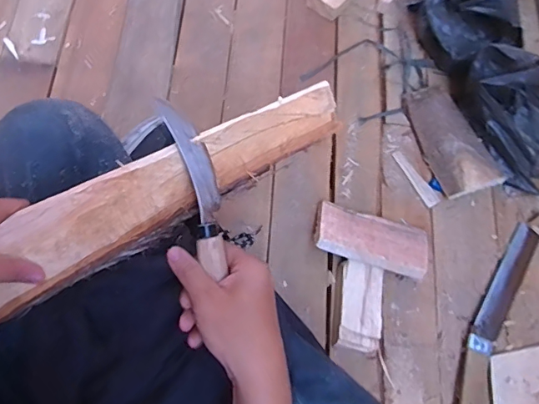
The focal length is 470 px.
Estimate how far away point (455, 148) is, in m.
0.711
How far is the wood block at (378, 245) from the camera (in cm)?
65.4
